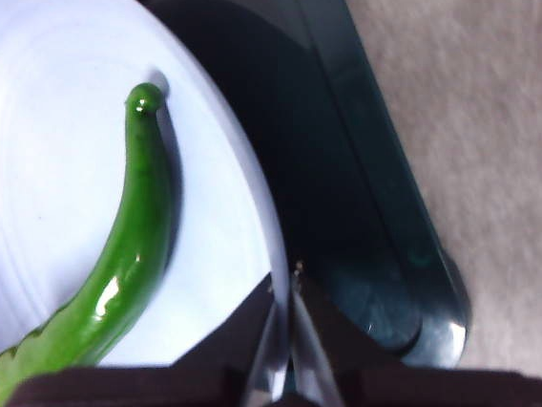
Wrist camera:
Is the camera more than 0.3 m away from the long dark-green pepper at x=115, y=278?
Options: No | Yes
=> No
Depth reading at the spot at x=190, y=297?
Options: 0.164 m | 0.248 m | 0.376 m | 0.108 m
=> 0.164 m
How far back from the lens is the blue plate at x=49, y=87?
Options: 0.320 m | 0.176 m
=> 0.176 m
